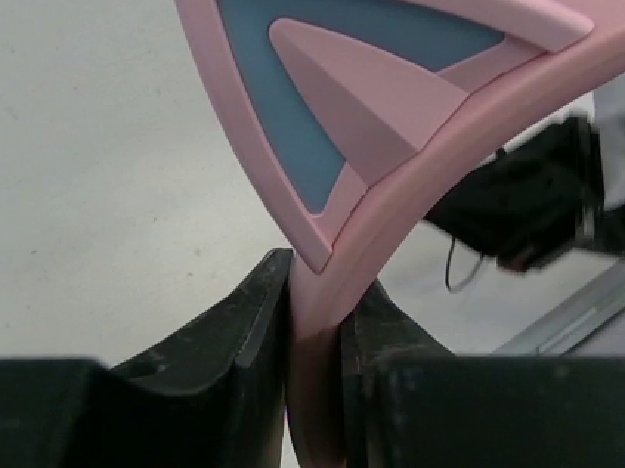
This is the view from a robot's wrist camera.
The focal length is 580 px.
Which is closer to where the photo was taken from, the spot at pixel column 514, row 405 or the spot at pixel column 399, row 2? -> spot at pixel column 514, row 405
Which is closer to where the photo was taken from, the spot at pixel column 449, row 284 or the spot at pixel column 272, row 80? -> spot at pixel column 272, row 80
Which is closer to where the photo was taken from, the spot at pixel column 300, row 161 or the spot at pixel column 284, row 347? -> spot at pixel column 300, row 161
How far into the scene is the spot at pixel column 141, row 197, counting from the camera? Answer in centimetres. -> 49.4
